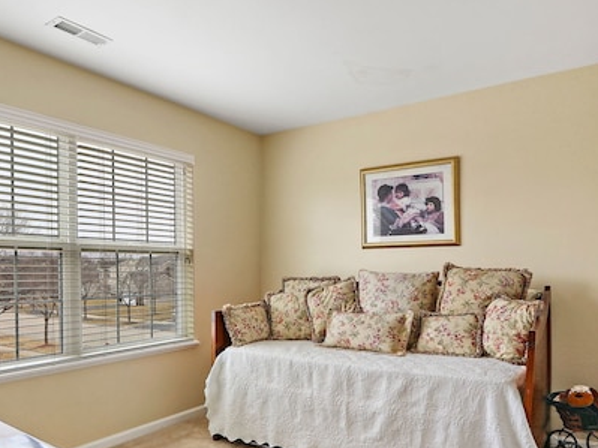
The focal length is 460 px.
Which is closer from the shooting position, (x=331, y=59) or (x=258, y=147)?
(x=331, y=59)

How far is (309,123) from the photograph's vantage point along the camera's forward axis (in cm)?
423

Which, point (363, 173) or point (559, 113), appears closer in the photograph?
point (559, 113)

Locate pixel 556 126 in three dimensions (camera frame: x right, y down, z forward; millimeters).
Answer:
(1733, -649, 3035)

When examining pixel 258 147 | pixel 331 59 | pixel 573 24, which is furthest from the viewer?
pixel 258 147

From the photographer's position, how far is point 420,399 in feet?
7.79

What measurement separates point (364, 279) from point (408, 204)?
69 cm

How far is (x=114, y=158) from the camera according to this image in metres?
3.39

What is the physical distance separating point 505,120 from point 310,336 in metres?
2.11

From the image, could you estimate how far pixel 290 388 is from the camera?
286cm

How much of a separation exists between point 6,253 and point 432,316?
2.59 m

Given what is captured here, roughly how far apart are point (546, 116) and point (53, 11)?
297cm

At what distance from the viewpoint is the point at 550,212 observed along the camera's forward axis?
302 centimetres

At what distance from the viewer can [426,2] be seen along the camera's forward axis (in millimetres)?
2311

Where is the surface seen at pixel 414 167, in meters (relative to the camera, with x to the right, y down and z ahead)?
(0.91, -0.44, 3.60)

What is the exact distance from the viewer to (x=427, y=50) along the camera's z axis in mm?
2802

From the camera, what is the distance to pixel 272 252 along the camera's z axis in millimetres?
4446

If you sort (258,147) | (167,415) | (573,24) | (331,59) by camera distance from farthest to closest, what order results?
(258,147), (167,415), (331,59), (573,24)

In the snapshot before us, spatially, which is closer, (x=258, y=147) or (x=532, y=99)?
(x=532, y=99)

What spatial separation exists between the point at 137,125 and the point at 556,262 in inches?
122

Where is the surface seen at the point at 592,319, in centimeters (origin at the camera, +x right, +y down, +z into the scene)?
(189, 62, 282)

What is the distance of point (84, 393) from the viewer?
3.01m

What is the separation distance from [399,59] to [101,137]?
2.03 m
